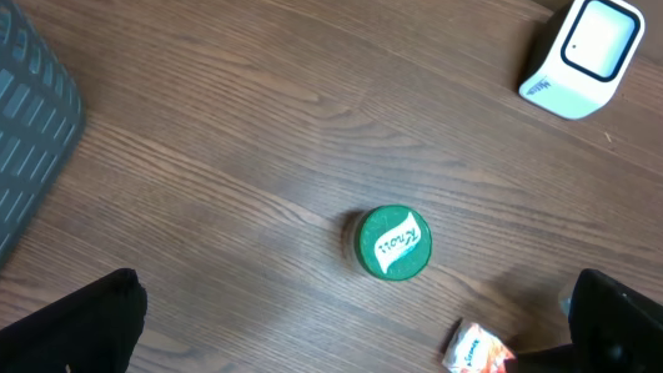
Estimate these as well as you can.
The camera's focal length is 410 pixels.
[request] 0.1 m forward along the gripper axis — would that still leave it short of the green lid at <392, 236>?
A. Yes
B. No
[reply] A
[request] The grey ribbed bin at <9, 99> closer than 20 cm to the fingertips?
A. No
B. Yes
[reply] A
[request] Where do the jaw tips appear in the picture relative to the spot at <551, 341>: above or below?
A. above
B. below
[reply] A
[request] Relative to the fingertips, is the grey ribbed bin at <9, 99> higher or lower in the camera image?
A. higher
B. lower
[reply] A
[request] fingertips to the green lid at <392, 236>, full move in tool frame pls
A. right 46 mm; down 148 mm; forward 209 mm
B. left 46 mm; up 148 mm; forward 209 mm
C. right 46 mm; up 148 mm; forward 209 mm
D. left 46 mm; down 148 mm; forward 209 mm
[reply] A
